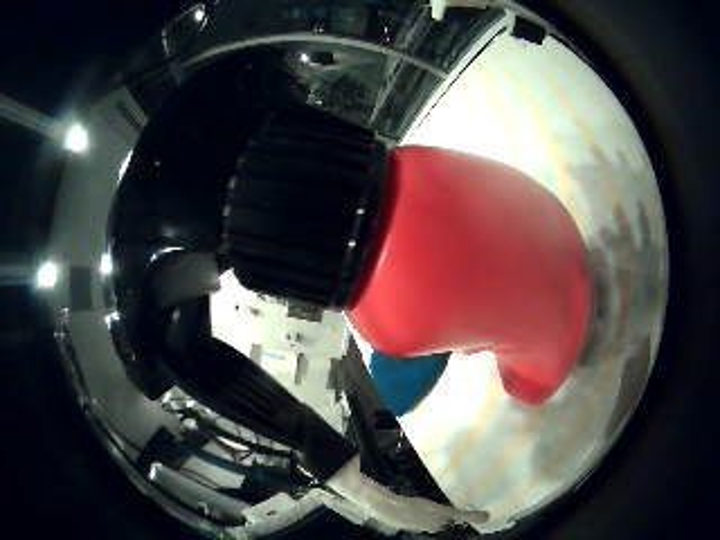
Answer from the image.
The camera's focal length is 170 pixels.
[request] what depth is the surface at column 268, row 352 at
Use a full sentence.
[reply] Seen from the camera, the surface at column 268, row 352 lies at a depth of 2.89 metres.
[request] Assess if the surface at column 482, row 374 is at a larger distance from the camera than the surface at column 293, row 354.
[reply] nope
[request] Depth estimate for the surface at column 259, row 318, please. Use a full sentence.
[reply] The range from the camera to the surface at column 259, row 318 is 2.98 metres.
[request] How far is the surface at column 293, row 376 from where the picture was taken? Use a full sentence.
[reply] Seen from the camera, the surface at column 293, row 376 lies at a depth of 2.90 metres.
